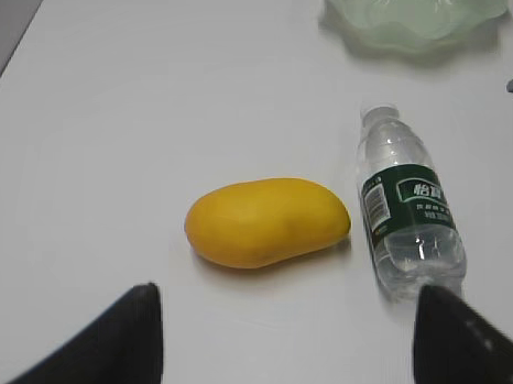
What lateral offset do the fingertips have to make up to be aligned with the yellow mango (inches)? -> Left: 0.4 inches
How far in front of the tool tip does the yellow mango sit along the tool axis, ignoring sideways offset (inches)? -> 9.3 inches
